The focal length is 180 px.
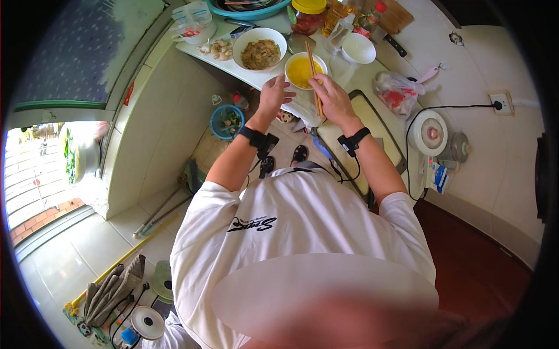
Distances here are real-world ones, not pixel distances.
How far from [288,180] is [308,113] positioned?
8.77 inches

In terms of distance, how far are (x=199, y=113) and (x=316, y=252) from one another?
1.113m

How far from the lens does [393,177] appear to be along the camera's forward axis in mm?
353

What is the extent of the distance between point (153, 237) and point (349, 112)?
1017mm

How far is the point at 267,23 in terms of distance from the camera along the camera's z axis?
0.427 m

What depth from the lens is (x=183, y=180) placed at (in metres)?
1.288

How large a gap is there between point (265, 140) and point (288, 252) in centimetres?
27.3

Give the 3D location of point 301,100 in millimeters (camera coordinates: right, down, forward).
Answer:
(72, -224, 484)

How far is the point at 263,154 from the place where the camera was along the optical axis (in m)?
0.439

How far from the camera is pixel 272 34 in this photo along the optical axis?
1.257 ft

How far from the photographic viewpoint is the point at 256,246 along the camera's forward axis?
0.233 m

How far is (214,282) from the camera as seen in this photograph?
176 mm

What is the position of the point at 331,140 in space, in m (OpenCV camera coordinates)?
(0.203, -0.140, 0.633)

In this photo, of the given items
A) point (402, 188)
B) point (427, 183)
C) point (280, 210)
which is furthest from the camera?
point (427, 183)

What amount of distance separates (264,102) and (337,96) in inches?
6.92

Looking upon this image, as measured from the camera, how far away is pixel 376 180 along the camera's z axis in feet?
1.250

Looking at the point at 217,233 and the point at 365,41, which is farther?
the point at 365,41

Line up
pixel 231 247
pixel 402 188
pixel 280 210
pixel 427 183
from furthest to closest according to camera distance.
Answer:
pixel 427 183 → pixel 402 188 → pixel 280 210 → pixel 231 247

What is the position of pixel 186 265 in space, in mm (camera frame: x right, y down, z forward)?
(-122, 120, 199)

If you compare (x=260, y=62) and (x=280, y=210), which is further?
(x=260, y=62)

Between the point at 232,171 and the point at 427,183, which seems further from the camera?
the point at 427,183

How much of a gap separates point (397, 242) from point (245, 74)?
1.871 ft

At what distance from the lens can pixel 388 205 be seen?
0.324m
